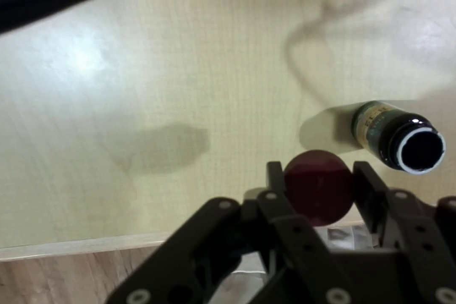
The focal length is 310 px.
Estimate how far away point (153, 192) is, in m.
0.313
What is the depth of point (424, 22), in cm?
28.0
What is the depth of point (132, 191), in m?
0.312
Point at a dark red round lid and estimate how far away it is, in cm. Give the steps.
Location: (319, 195)
Endpoints: (298, 155), (341, 218)
Size in pixels = √((341 − 298)² + (218 − 155)²) = 76 px
True size ≈ 4.1 cm
Depth = focal length × true size / size in pixels = 310 × 4.1 / 76 = 16.7 cm
